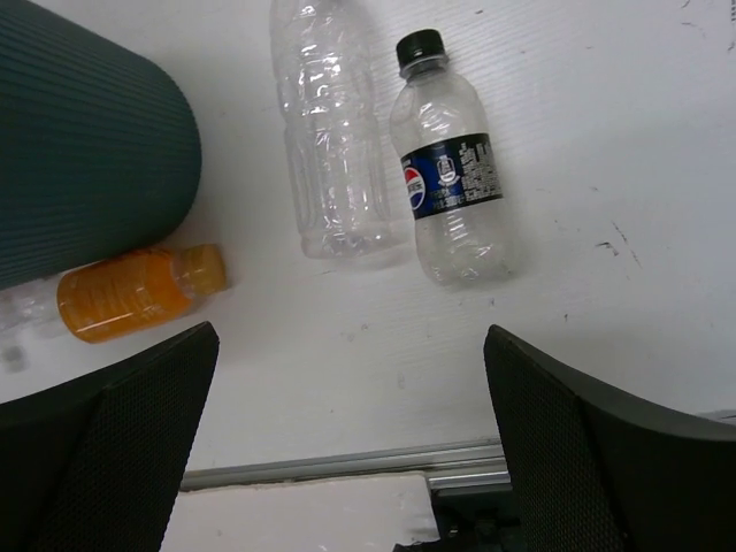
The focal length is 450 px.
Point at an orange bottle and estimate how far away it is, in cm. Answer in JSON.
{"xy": [139, 290], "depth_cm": 33.5}
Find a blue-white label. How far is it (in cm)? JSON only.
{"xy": [451, 175], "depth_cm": 26.2}
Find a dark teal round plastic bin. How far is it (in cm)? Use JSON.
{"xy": [100, 158], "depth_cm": 26.3}
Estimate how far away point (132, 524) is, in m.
0.10
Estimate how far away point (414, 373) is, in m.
0.35
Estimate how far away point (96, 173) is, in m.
0.26
